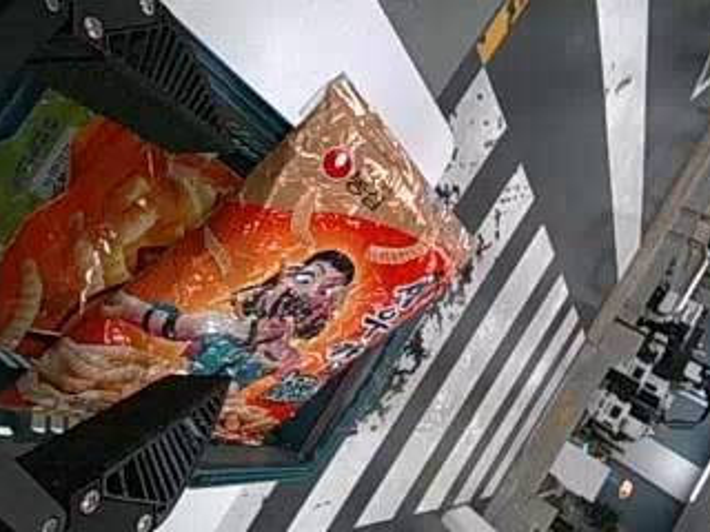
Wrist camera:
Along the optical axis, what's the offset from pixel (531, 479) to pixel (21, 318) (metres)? -6.31 m
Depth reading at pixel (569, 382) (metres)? 5.99 m
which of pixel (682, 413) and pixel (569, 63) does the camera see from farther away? pixel (682, 413)
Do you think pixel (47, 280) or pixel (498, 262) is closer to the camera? pixel (47, 280)
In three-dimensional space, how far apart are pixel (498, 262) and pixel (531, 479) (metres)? 5.11 m
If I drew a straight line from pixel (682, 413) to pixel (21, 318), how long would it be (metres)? 14.11 m
